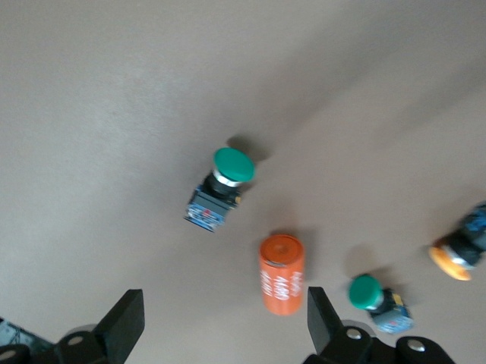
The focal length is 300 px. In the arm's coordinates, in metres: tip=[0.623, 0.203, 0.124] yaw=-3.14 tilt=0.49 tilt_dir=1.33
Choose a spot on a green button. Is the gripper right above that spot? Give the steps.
Green button: at (235, 166)
Where the gripper would land: (252, 172)
Offset right in the picture ≈ -0.010 m
Offset up in the picture ≈ 0.022 m
Picture right, in the arm's axes = (cos(yaw), sin(yaw)) = (cos(-3.14), sin(-3.14)) = (-1.000, -0.002)
Picture up, in the arm's axes = (-sin(yaw), cos(yaw)) = (0.002, -1.000)
Move = offset right × picture right + offset up × picture up = -0.010 × (-1.000, -0.002) + 0.022 × (0.002, -1.000) = (0.010, -0.022) m
Goal = tip + move = (0.623, 0.203) + (0.010, -0.022) = (0.633, 0.181) m
Length of the move = √(0.010² + (-0.022)²) = 0.024 m
Lined up (within 0.02 m)? 0.024 ≥ 0.02, so no
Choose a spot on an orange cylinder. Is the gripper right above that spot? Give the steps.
Orange cylinder: at (281, 252)
Where the gripper would land: (252, 172)
Offset right in the picture ≈ 0.032 m
Offset up in the picture ≈ -0.075 m
Picture right, in the arm's axes = (cos(yaw), sin(yaw)) = (cos(-3.14), sin(-3.14)) = (-1.000, -0.002)
Picture up, in the arm's axes = (-sin(yaw), cos(yaw)) = (0.002, -1.000)
Move = offset right × picture right + offset up × picture up = 0.032 × (-1.000, -0.002) + (-0.075) × (0.002, -1.000) = (-0.032, 0.075) m
Goal = tip + move = (0.623, 0.203) + (-0.032, 0.075) = (0.591, 0.278) m
Length of the move = √((-0.032)² + 0.075²) = 0.082 m
Lined up (within 0.02 m)? 0.082 ≥ 0.02, so no
